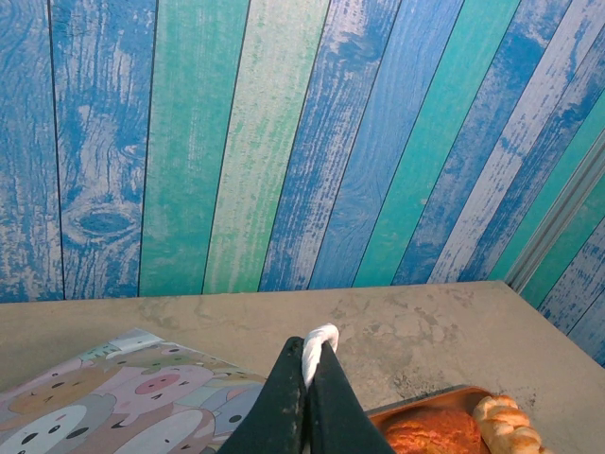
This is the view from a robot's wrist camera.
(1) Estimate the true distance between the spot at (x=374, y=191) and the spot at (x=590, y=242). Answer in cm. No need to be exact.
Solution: 51 cm.
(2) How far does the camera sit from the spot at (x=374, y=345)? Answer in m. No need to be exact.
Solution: 0.58 m.
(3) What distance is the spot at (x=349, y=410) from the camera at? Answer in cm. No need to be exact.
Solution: 6 cm.
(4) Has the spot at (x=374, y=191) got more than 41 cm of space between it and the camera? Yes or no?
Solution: Yes.
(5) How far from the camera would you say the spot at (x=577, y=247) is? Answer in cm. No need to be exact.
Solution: 79 cm.
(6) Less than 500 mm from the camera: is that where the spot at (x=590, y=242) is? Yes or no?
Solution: No.
